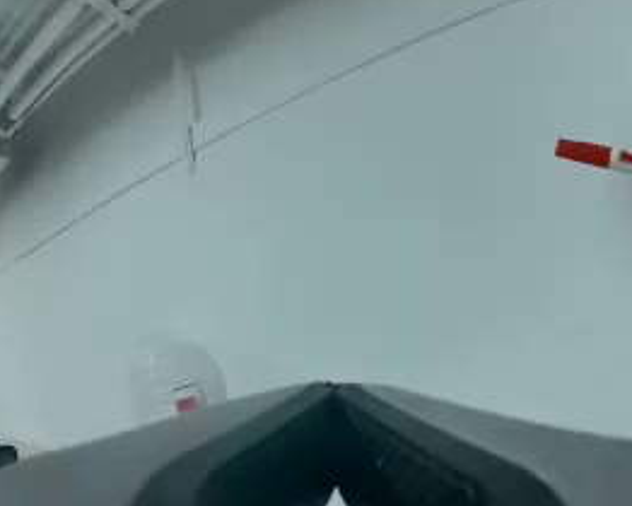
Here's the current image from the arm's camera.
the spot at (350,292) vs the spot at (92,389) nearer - The spot at (350,292)
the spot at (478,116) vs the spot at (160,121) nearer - The spot at (478,116)
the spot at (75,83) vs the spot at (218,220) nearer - The spot at (218,220)
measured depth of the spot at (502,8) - 0.96 m
